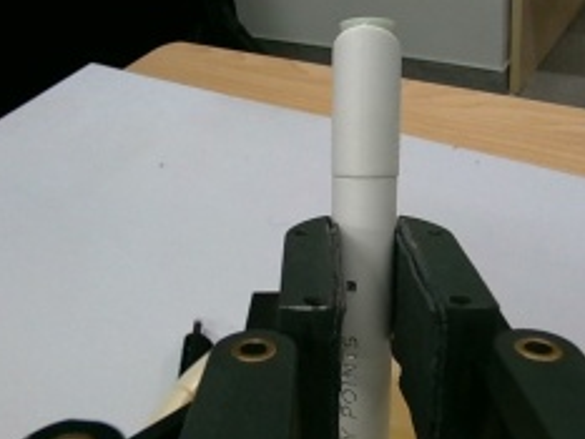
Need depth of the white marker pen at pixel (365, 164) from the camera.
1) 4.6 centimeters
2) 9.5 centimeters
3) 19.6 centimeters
2)
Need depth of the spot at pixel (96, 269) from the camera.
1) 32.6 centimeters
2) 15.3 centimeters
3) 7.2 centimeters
1)
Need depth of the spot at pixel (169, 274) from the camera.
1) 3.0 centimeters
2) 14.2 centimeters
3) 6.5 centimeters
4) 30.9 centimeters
4)
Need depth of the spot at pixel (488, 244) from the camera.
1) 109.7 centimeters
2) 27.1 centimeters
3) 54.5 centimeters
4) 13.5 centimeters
2)
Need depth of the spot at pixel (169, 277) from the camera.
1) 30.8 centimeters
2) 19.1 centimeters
1)
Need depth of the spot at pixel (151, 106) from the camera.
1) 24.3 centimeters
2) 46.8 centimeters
2)
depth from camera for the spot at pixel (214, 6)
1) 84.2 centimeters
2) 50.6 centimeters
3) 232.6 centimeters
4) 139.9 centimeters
4)
